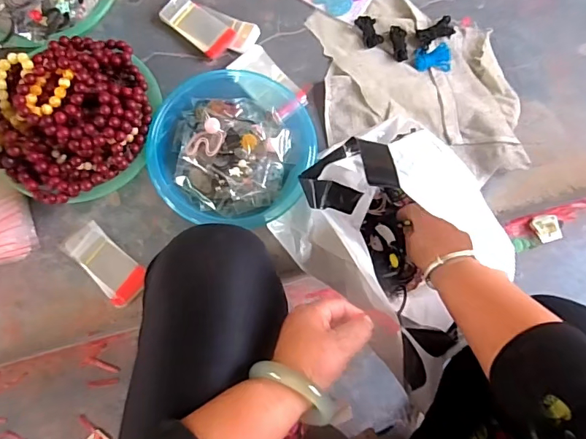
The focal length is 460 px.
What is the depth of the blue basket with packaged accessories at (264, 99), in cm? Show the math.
Edge pixels: (145, 149), (317, 149)
Actual size: about 24.4 cm
Size in the image = 317 - 145 = 172 px
Depth = focal length * actual size / size in the image = 460 * 24.4 / 172 = 65.3 cm
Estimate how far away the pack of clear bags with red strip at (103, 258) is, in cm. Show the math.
Edge pixels: (75, 232), (136, 297)
Actual size: about 12.5 cm
Size in the image = sqrt((136 - 75)^2 + (297 - 232)^2) = 89 px
Depth = focal length * actual size / size in the image = 460 * 12.5 / 89 = 64.6 cm
